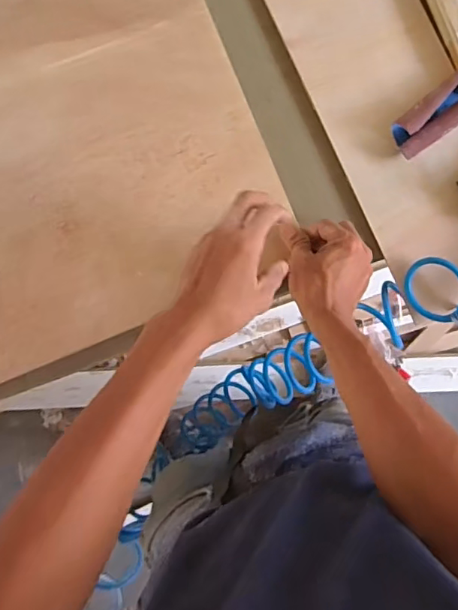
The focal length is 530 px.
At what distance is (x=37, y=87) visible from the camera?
62.0 cm

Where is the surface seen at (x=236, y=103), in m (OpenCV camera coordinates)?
(0.011, -0.239, 0.590)

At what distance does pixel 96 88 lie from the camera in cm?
61.0

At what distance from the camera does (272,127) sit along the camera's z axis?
605 mm

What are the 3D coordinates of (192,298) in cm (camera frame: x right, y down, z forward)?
(-2.6, -1.0, 44.8)

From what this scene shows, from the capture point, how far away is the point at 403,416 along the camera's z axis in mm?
437

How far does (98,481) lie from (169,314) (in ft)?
0.42

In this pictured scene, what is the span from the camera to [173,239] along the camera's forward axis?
0.60 meters

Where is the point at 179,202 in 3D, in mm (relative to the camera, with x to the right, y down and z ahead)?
(-53, -121, 597)

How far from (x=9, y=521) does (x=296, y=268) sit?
0.30 meters

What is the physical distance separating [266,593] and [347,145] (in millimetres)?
442

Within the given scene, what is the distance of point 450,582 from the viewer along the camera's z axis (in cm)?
32.3

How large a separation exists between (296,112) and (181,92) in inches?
5.37

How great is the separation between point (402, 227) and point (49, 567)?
438 mm

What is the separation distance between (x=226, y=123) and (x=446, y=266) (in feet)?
0.98

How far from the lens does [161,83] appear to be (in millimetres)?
595

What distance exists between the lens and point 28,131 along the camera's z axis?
2.049ft

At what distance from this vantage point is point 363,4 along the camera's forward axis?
571 millimetres
